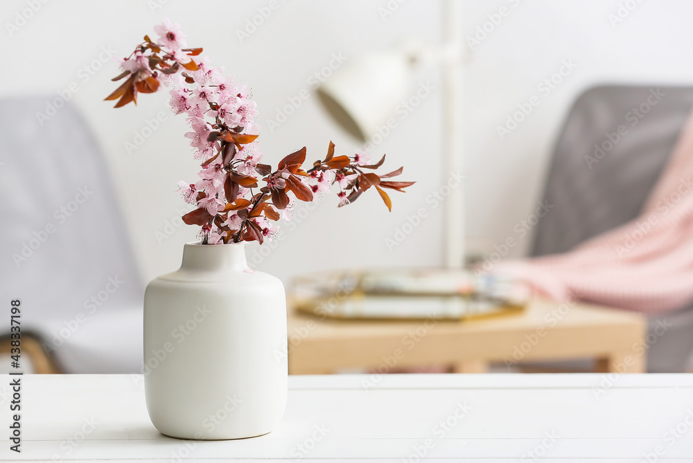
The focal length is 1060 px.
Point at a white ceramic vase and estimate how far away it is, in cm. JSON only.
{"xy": [215, 347], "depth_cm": 105.9}
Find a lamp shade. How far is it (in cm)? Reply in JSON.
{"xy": [367, 91], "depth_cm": 213.5}
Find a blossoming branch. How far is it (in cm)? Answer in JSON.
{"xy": [236, 146], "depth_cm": 104.7}
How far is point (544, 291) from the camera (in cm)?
218.1
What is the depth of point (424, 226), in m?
2.811
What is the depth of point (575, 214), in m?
2.632
